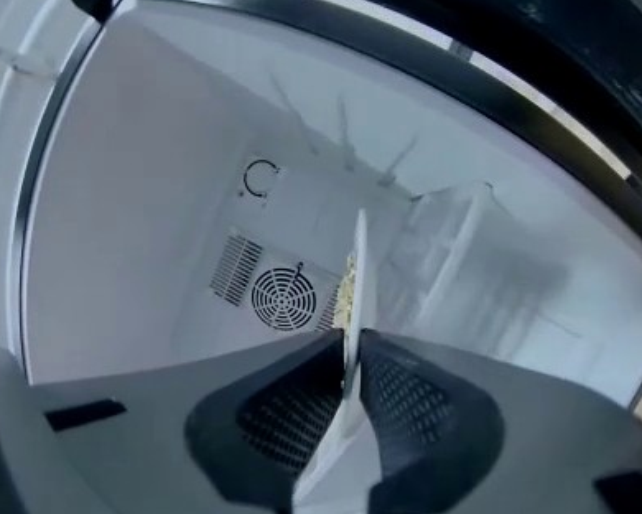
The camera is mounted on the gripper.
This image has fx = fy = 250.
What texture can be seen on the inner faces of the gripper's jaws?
They have a grid-like texture of small raised or recessed marks.

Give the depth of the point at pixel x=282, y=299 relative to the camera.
31 centimeters

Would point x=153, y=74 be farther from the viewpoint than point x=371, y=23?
yes

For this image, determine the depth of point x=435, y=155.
11 centimeters

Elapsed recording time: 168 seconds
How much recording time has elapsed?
The elapsed recording time is 168 seconds.

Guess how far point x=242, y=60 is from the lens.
10 centimeters

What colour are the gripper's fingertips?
Dark grey or black

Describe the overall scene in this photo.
A gripper with two dark jaws is holding a thin white item edge-on. Behind it is the pale interior of what looks like a refrigerator or similar compartment, with vents on the back wall.

